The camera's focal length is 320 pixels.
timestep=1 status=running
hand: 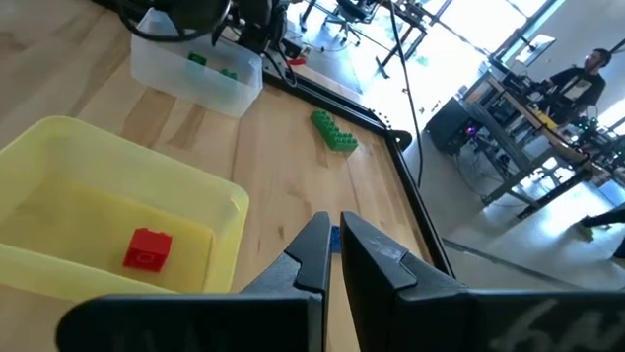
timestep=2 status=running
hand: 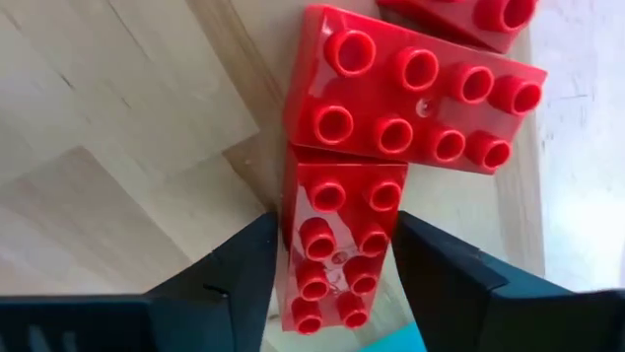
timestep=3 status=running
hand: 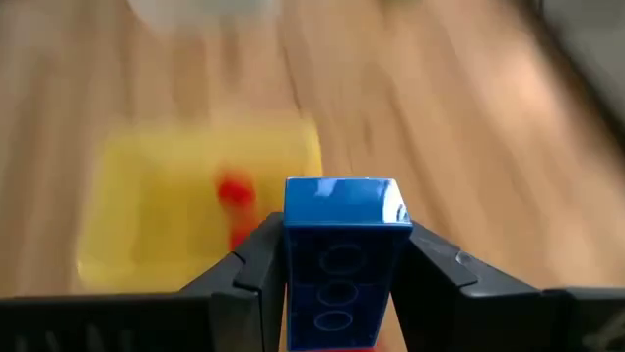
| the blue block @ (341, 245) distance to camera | 7.9 cm |
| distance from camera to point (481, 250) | 31.2 cm |
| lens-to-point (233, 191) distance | 29.4 cm |
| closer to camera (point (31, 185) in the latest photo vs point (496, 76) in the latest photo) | point (31, 185) in the latest photo |
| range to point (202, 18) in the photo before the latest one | 7.9 cm |
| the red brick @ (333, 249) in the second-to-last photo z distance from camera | 9.0 cm |
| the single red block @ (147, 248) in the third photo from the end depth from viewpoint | 26.8 cm |
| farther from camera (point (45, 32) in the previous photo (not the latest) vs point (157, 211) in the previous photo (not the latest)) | point (157, 211) in the previous photo (not the latest) |
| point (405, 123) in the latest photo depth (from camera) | 37.4 cm |
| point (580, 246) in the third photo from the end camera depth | 359.8 cm |
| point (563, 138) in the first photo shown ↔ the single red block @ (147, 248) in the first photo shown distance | 352.7 cm |
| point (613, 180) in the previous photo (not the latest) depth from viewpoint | 13.9 cm |
